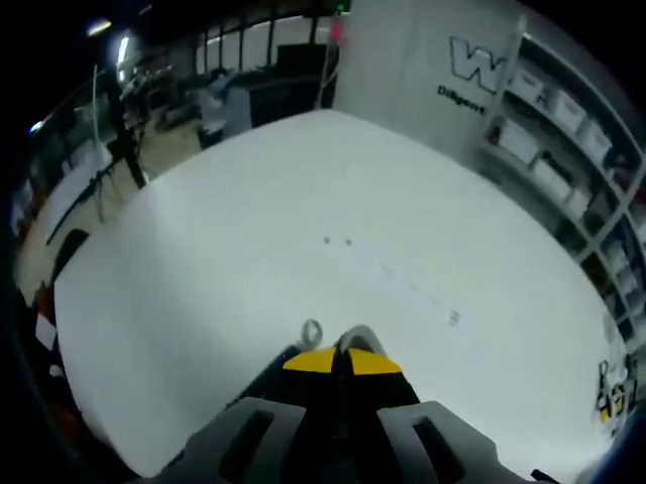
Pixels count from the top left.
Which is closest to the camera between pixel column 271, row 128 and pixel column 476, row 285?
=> Pixel column 476, row 285.
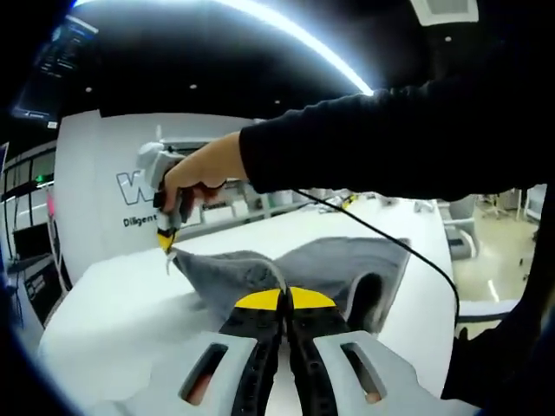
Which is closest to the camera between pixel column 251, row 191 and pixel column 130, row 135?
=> Pixel column 130, row 135.
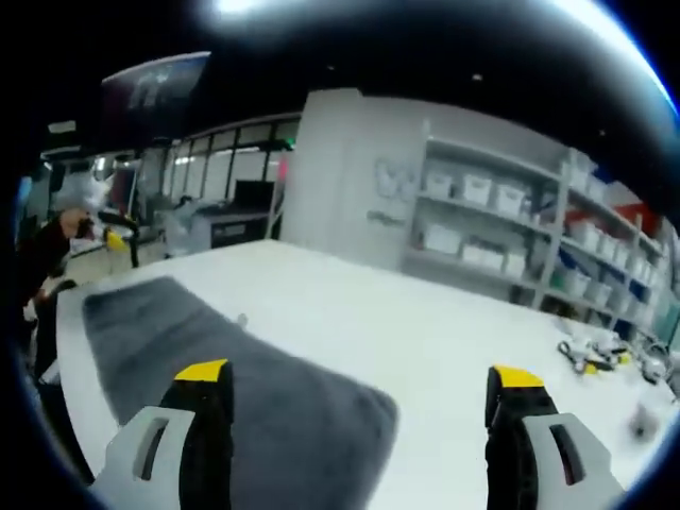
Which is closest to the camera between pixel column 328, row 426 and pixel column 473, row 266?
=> Pixel column 328, row 426.
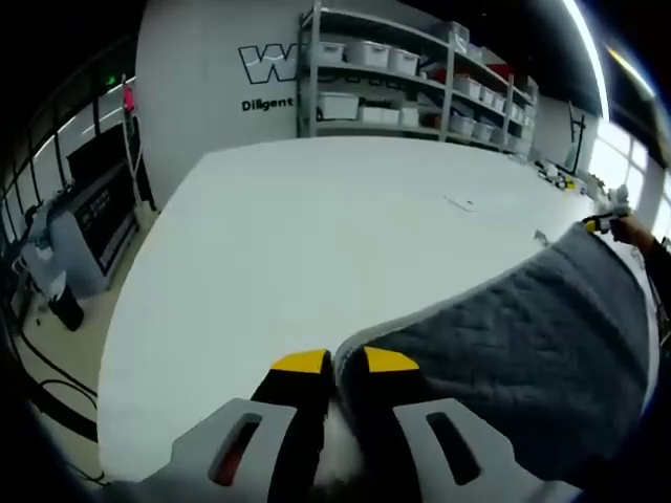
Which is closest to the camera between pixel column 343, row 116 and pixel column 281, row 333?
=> Pixel column 281, row 333.
